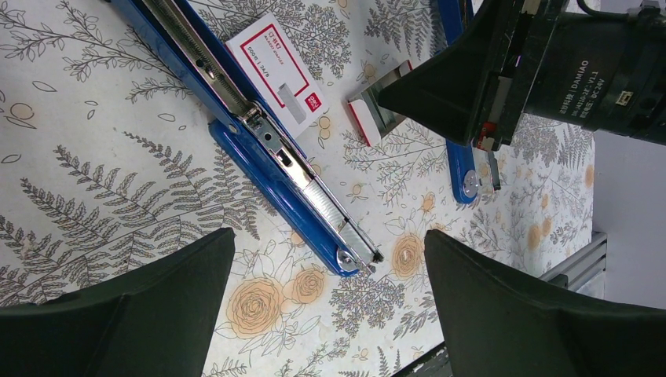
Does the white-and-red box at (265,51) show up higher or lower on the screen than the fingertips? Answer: higher
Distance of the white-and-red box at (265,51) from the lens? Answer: 7.8 inches
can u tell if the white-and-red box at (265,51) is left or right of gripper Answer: left
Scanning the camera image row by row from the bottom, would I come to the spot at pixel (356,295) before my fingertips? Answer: yes
